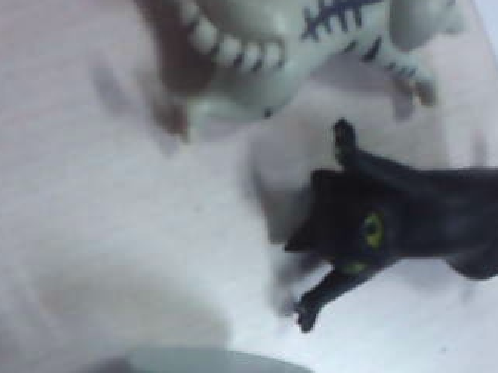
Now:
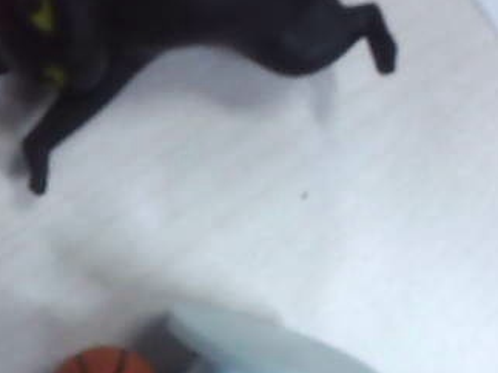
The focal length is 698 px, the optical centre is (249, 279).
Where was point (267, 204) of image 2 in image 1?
[421, 353]
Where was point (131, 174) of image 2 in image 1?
[348, 322]
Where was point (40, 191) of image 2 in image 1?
[307, 330]
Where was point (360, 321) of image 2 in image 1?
out of view
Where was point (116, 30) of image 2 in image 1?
[399, 246]
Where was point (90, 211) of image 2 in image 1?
[317, 344]
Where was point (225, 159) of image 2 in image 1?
[404, 320]
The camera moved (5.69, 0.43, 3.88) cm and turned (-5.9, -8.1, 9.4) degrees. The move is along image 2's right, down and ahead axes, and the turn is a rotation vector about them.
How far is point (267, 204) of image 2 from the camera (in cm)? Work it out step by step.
In image 1: (421, 353)
Lens distortion: small
Corrected for the turn = (421, 353) rotated by (5.9, 8.1, -9.4) degrees = (533, 244)
Shift in x = 533 - 267 = 266 px
Pixels from centre = 533 - 249 = 284 px
Depth = (focal length * move right - pixels from centre * move ahead) / shift = (698 * 5.69 - 284 * 3.88) / 266 = (3971.62 - 1101.92) / 266 = 2869.7 / 266 = 10.8 cm
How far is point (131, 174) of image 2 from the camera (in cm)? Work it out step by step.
In image 1: (348, 322)
Lens distortion: small
Corrected for the turn = (348, 322) rotated by (5.9, 8.1, -9.4) degrees = (451, 225)
Shift in x = 451 - 131 = 320 px
Pixels from centre = 451 - 249 = 202 px
Depth = (focal length * move right - pixels from centre * move ahead) / shift = (698 * 5.69 - 202 * 3.88) / 320 = (3971.62 - 783.76) / 320 = 3187.86 / 320 = 10.0 cm
